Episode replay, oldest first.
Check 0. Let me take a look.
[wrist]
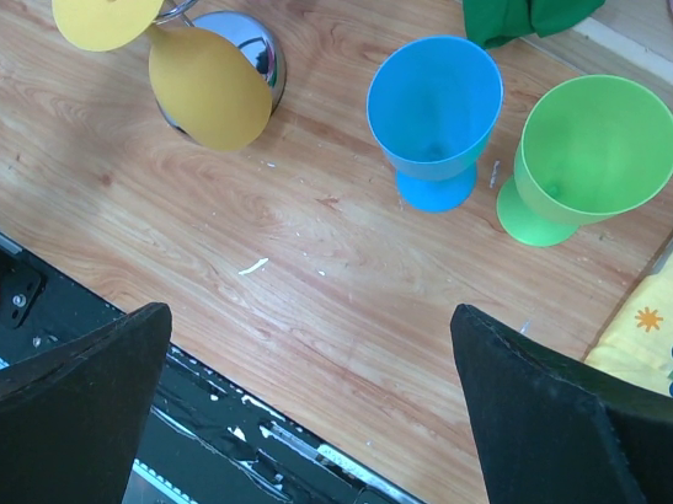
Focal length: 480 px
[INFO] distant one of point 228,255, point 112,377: point 228,255
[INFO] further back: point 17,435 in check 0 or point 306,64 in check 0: point 306,64 in check 0
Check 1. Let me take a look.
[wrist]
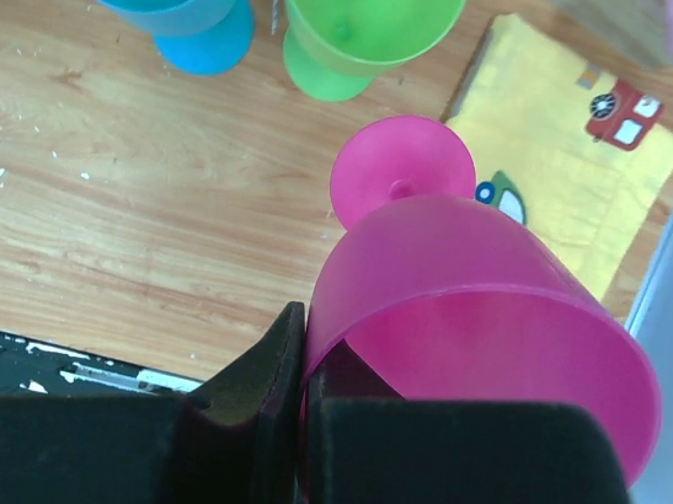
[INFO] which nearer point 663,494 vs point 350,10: point 350,10
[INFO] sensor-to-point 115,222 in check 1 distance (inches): 14.5
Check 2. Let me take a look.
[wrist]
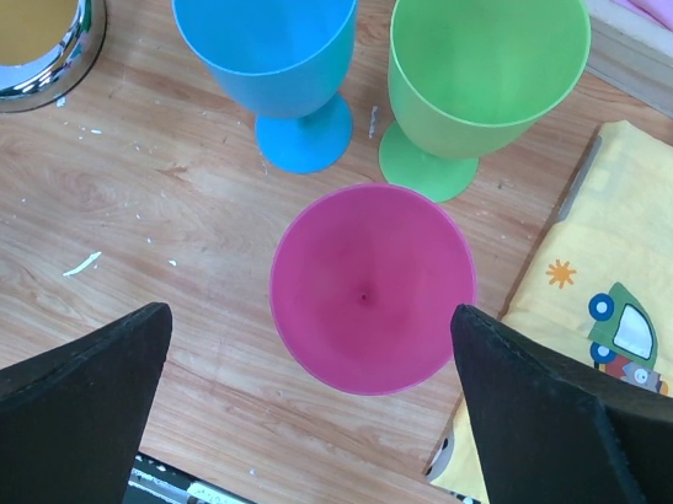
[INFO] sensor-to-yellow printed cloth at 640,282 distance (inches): 13.1
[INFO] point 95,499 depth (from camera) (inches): 4.1
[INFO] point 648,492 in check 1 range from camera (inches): 17.3
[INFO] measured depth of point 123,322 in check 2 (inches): 4.9
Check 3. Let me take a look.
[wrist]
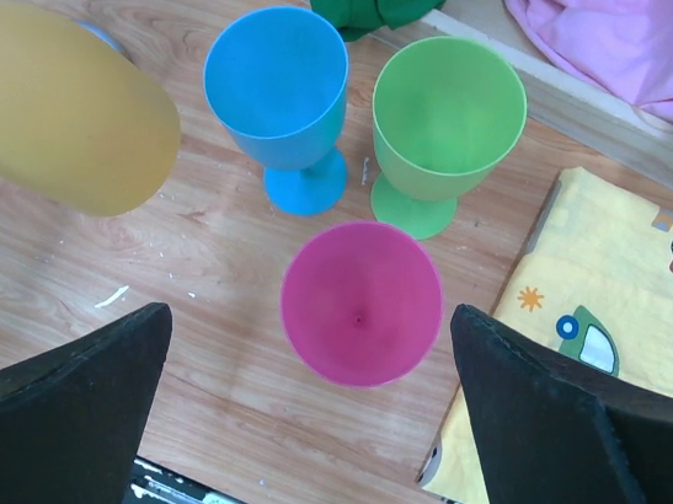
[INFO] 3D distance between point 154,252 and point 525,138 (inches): 13.7
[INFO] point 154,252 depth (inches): 16.6
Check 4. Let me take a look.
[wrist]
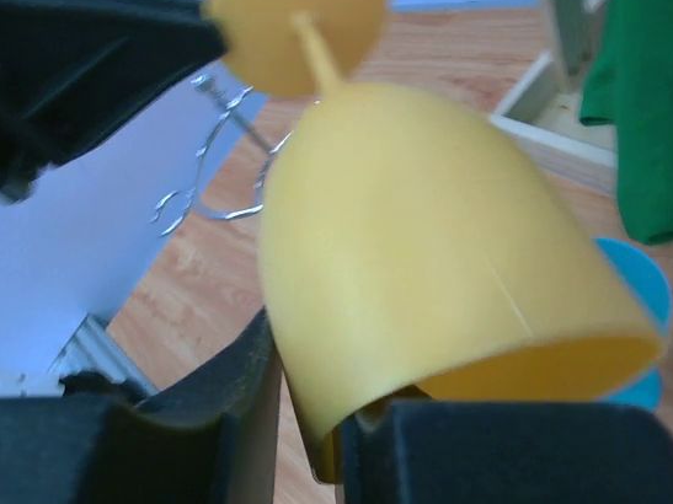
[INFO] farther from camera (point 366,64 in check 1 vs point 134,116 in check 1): point 134,116 in check 1
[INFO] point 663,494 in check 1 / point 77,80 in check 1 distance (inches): 23.5
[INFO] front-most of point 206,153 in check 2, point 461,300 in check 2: point 461,300 in check 2
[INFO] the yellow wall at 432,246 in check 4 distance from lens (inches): 4.0
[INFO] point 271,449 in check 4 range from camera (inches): 4.6
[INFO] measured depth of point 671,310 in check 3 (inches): 15.1
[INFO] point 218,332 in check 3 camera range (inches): 15.9
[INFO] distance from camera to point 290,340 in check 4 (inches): 4.3
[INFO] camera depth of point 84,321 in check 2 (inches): 14.2
